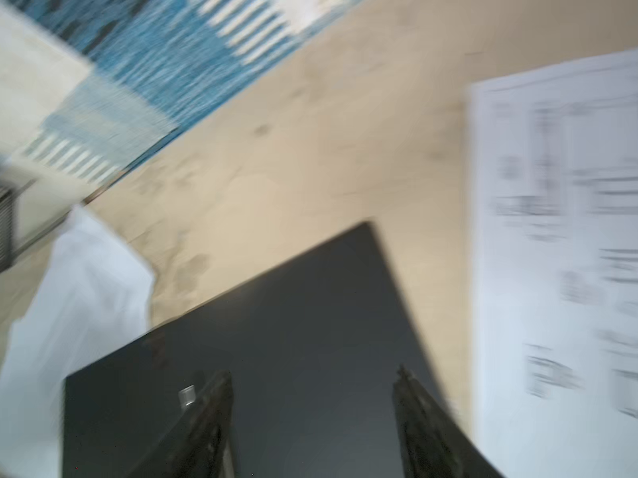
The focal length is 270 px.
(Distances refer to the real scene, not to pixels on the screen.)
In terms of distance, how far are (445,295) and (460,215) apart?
0.057 meters

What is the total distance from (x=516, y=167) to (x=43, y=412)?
664mm

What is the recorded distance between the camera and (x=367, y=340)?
21.6 centimetres

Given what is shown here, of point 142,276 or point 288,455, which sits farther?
point 142,276

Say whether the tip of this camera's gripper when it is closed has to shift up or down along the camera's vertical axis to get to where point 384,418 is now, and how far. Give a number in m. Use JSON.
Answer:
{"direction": "down", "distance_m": 0.074}

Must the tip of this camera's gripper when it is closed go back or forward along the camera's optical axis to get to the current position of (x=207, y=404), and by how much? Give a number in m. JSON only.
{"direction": "back", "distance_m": 0.019}

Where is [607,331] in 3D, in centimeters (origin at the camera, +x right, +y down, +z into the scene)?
(16.8, 5.0, 16.1)

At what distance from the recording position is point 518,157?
19.6cm

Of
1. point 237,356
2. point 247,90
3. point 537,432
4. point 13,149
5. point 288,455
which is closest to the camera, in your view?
point 537,432

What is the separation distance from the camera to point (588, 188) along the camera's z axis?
176 millimetres

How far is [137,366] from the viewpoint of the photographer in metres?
0.327

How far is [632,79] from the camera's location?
6.99 inches

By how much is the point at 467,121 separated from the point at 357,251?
0.429 ft

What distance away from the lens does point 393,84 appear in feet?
0.817

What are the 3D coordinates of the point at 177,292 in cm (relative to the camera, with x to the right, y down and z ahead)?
(-17.0, 6.0, 32.1)

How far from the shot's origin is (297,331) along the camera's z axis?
0.244 metres

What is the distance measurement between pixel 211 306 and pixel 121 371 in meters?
0.166

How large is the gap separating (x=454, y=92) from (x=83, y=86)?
1.369ft

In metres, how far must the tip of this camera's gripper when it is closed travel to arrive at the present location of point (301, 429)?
0.164

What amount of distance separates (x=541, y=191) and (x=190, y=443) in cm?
23.3

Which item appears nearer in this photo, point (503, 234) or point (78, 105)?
point (503, 234)

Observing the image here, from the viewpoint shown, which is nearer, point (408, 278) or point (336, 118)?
point (408, 278)

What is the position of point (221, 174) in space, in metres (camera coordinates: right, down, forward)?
(-0.118, -0.074, 0.326)

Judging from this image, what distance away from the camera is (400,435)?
9.0 centimetres

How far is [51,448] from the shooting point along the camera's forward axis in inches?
14.75

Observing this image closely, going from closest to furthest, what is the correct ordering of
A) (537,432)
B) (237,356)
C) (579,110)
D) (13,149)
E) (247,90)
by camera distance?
(537,432) → (579,110) → (237,356) → (247,90) → (13,149)

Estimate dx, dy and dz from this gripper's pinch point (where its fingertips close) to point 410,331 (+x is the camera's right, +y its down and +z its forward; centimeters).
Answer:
(7.2, 1.5, 10.9)
